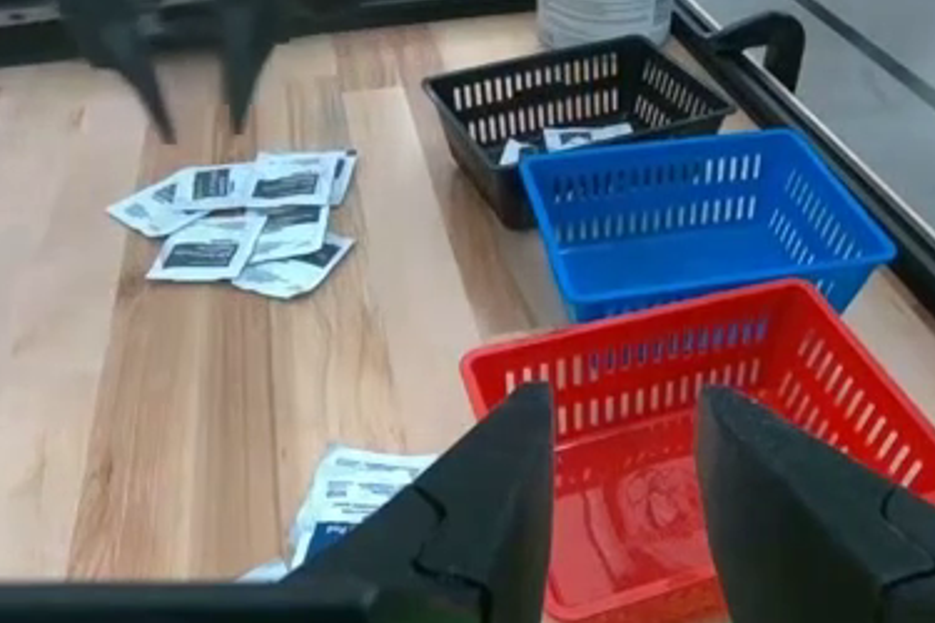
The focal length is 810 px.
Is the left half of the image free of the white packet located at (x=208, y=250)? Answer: no
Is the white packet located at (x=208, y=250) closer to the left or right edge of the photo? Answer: left
